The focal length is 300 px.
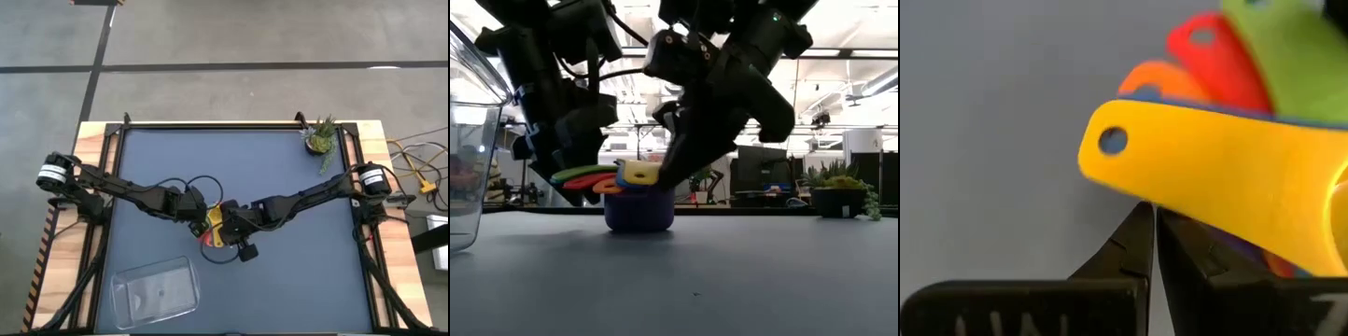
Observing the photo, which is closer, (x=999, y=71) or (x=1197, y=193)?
(x=1197, y=193)

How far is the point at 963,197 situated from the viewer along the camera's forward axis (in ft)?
0.452

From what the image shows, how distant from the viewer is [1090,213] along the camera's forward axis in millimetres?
144

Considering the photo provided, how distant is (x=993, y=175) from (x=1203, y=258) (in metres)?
0.110

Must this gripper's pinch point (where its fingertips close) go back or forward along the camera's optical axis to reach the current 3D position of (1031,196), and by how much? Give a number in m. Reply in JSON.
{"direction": "forward", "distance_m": 0.033}

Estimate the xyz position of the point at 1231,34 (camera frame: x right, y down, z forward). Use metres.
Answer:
(0.039, -0.049, 0.109)

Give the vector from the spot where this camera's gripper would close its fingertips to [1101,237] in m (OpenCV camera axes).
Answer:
(-0.023, 0.014, 0.034)

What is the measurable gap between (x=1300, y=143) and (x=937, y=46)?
0.163 meters

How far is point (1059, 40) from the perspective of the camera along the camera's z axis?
158mm

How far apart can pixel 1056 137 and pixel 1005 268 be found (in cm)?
6.4

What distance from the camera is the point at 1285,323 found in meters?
0.035

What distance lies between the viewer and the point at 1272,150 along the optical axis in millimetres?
88

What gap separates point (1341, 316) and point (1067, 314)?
32 millimetres

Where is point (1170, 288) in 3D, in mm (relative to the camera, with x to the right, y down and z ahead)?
(13, 34, 84)

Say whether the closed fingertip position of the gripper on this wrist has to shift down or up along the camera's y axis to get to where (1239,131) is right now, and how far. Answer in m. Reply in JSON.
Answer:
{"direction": "up", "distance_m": 0.030}

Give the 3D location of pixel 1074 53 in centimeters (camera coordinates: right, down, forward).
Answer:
(-2.6, -5.9, 15.8)

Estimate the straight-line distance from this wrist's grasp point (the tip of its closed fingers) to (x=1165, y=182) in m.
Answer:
0.021

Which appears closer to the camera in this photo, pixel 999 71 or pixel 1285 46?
pixel 1285 46

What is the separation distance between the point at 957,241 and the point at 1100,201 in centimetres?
6.5

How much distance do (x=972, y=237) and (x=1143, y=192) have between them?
8.6 cm

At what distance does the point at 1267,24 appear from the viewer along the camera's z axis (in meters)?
0.104

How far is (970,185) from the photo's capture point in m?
0.139

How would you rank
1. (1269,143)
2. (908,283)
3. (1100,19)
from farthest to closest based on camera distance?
(1100,19) → (908,283) → (1269,143)

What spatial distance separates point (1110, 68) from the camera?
0.522 ft

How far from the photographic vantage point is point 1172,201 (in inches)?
3.65

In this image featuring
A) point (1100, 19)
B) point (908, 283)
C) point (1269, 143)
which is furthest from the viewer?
point (1100, 19)

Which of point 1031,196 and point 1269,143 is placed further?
point 1031,196
